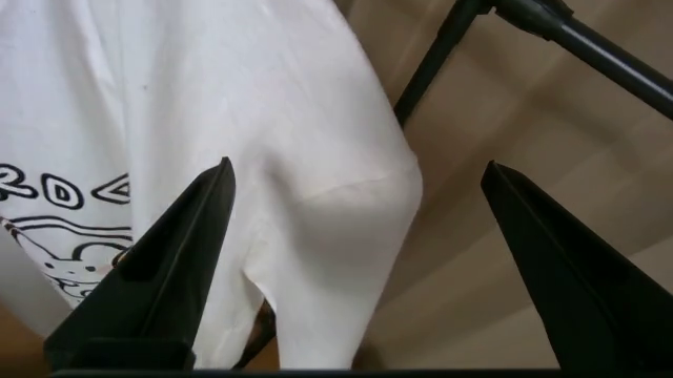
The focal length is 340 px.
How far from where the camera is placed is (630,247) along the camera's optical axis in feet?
1.60

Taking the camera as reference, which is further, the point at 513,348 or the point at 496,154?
the point at 513,348

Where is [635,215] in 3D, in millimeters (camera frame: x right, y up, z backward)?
(411, -34, -467)

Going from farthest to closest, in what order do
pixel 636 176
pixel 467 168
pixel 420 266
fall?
pixel 420 266 > pixel 467 168 > pixel 636 176

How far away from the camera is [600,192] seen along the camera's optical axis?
1.570 feet

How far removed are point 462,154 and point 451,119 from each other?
68 mm

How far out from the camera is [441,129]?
1.948 ft

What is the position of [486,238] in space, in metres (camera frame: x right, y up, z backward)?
(0.277, -0.088, -0.632)

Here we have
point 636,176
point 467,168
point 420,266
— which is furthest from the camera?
point 420,266

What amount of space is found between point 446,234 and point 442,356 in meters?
0.45

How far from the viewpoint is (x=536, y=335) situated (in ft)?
2.26

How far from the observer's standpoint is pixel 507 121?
0.52m

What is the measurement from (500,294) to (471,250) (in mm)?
121

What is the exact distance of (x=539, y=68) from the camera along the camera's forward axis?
1.520 ft

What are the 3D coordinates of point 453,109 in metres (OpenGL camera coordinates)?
(0.192, 0.133, -0.559)

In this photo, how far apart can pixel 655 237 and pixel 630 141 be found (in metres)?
0.15

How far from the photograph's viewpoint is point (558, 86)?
1.505 feet

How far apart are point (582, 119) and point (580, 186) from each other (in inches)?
3.92

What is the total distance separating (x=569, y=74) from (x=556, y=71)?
1.5 cm

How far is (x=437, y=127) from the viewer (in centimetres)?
59.4

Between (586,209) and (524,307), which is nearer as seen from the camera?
(586,209)

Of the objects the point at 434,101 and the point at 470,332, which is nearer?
the point at 434,101

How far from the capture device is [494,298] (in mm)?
719
